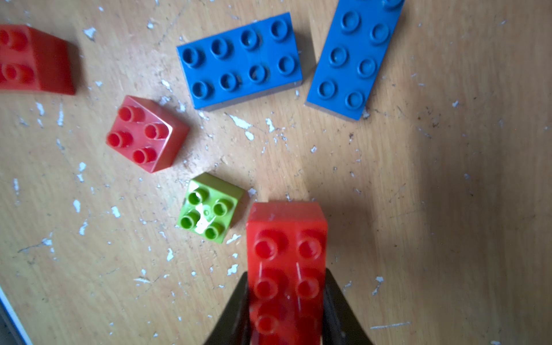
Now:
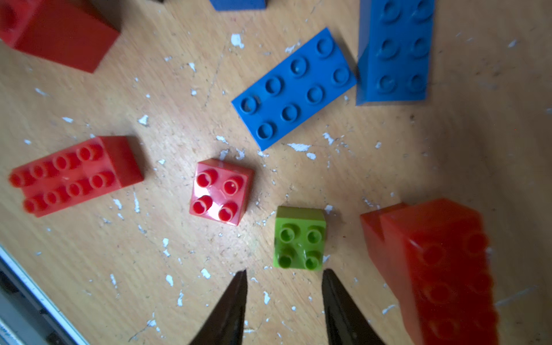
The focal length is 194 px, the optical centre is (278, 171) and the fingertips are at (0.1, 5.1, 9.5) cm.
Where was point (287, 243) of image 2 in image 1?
[194, 207]
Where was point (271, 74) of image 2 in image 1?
[221, 35]
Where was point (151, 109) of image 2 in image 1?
[100, 24]
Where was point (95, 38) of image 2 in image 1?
out of view
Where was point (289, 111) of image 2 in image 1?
[230, 79]
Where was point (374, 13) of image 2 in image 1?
[336, 18]
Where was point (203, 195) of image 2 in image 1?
[124, 130]
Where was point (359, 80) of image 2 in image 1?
[310, 79]
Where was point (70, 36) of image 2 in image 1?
out of view
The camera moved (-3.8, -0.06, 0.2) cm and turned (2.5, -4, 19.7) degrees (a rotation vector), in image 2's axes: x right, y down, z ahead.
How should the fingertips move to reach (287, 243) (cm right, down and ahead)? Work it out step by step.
In image 1: (194, 207)
Lens distortion: small
Without the rotation = (194, 207) rotated by (-2.5, 4, -19.7) degrees = (227, 238)
Parallax in x = 227 − 287 = -60 px
Pixels from centre = 227 − 278 = -51 px
Depth = (focal length × move right − pixels from centre × move ahead) ÷ parallax = (194 × (-3.8) − (-51) × 0.2) ÷ (-60) = (-737.2 − (-10.2)) ÷ (-60) = -727 ÷ (-60) = 12.1 cm
Right of the camera ≈ 0.5 cm
Down from the camera ≈ 4.2 cm
Offset = (right, down, depth) − fingertips = (0.5, 4.2, 12.1) − (0.1, 5.1, 9.5) = (0.4, -0.9, 2.6) cm
Is that point where the fingertips would close? no
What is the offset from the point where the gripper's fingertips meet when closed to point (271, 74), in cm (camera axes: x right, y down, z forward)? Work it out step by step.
In image 1: (221, 35)
Lens distortion: small
Without the rotation = (221, 35) rotated by (-2.5, 4, -19.7) degrees = (198, 73)
Parallax in x = 198 − 271 = -73 px
Pixels from centre = 198 − 278 = -80 px
Depth = (focal length × move right − pixels from centre × move ahead) ÷ parallax = (194 × (-3.8) − (-80) × 0.2) ÷ (-73) = (-737.2 − (-16)) ÷ (-73) = -721.2 ÷ (-73) = 9.9 cm
Right of the camera ≈ -0.4 cm
Down from the camera ≈ -4.6 cm
Offset = (right, down, depth) − fingertips = (-0.4, -4.6, 9.9) − (0.1, 5.1, 9.5) = (-0.5, -9.7, 0.4) cm
Is that point where the fingertips would close? no
